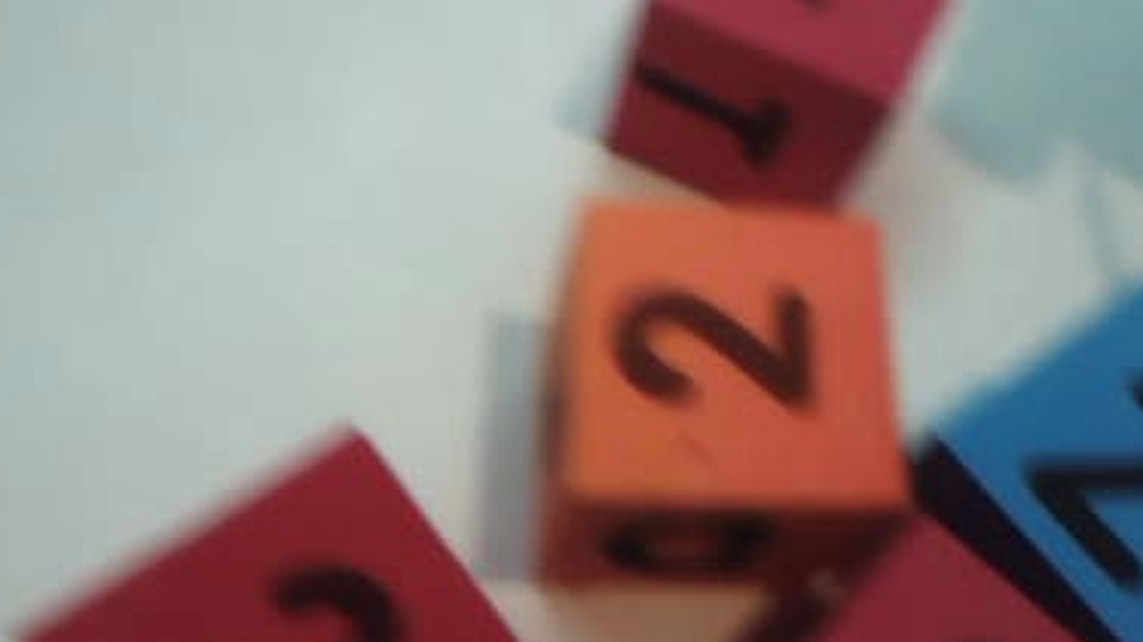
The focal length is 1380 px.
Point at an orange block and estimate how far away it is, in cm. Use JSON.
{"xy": [722, 395], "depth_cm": 20.5}
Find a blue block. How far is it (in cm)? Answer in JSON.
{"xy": [1129, 481], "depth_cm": 20.8}
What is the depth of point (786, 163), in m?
0.264
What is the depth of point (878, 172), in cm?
29.2
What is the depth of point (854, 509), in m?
0.203
